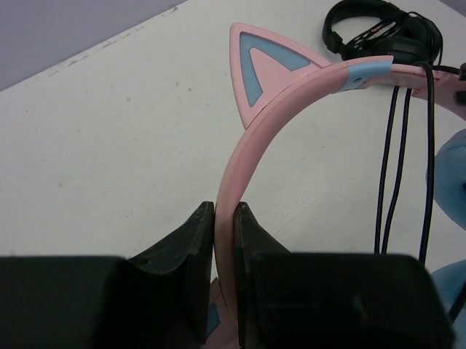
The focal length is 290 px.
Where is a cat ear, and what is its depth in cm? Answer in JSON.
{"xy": [267, 62], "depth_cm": 13.1}
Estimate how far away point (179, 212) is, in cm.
41.0
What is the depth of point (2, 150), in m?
0.459
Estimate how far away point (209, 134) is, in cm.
46.1
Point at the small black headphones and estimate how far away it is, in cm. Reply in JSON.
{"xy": [408, 36], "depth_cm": 46.7}
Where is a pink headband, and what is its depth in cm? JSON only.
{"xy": [279, 76], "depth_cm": 13.0}
